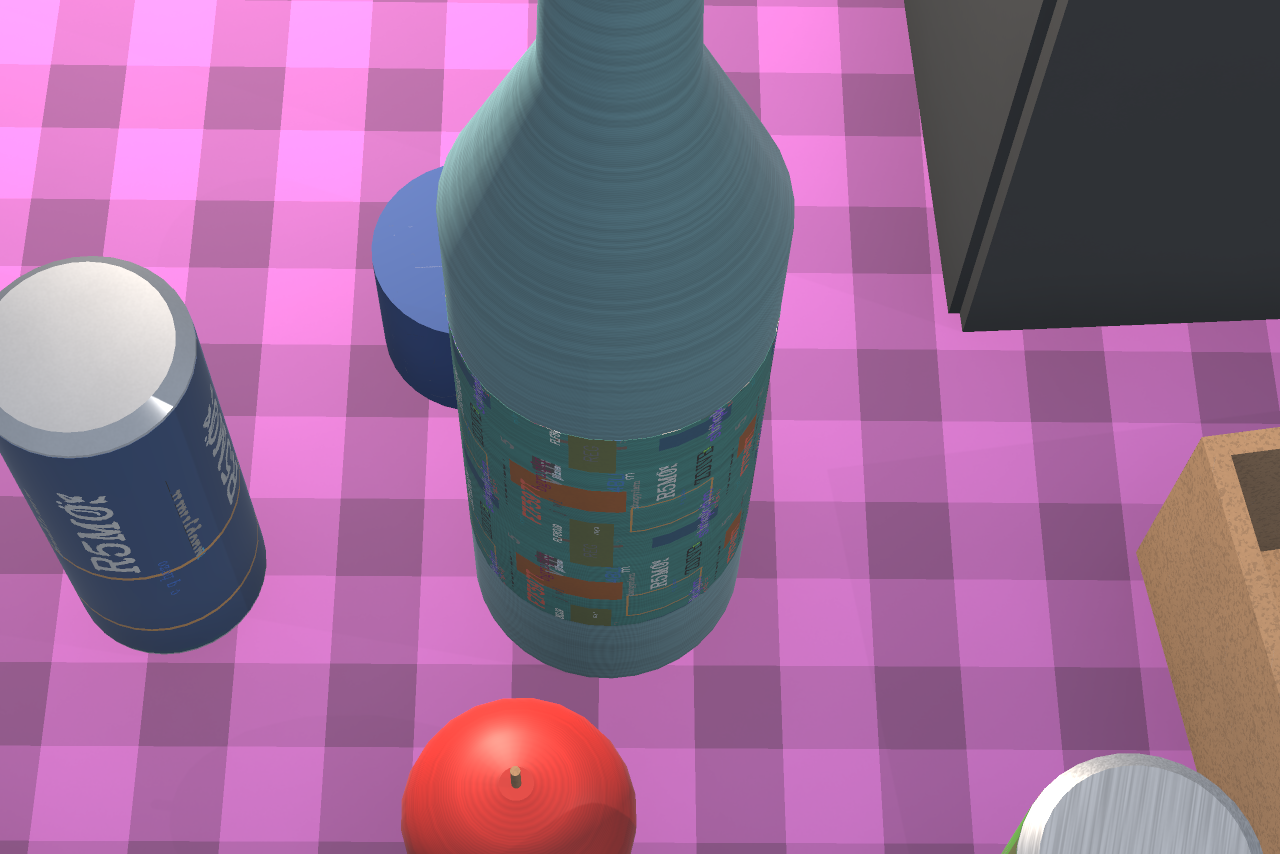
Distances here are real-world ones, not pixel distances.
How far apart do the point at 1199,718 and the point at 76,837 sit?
30.6 cm

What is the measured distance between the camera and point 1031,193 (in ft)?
1.943

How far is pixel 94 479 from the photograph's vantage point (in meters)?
0.503

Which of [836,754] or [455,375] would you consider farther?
[836,754]

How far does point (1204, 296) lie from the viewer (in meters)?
0.650

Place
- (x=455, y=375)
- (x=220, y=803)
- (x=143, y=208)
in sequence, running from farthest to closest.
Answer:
1. (x=143, y=208)
2. (x=220, y=803)
3. (x=455, y=375)

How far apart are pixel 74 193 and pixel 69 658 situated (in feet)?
0.508

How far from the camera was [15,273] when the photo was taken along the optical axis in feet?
2.173

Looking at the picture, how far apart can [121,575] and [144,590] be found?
11mm

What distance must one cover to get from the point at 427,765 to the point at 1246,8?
27.5cm

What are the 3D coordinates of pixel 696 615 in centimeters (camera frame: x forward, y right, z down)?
(58.9, 1.5, 5.1)

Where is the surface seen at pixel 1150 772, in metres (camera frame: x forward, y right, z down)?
(0.459, 0.108, 0.073)

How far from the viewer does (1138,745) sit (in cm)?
60.2

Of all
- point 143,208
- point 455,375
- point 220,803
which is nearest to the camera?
point 455,375

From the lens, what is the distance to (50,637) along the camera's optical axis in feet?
1.999

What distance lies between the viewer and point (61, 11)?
707mm

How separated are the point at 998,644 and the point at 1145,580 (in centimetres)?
4.8

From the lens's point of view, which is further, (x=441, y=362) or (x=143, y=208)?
(x=143, y=208)

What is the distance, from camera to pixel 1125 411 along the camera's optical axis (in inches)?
25.58

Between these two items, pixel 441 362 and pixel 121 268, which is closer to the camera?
pixel 121 268

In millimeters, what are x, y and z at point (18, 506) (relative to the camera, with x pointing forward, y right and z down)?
(627, -180, 23)

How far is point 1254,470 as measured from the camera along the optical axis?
0.571m

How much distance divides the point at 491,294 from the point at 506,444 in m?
0.061
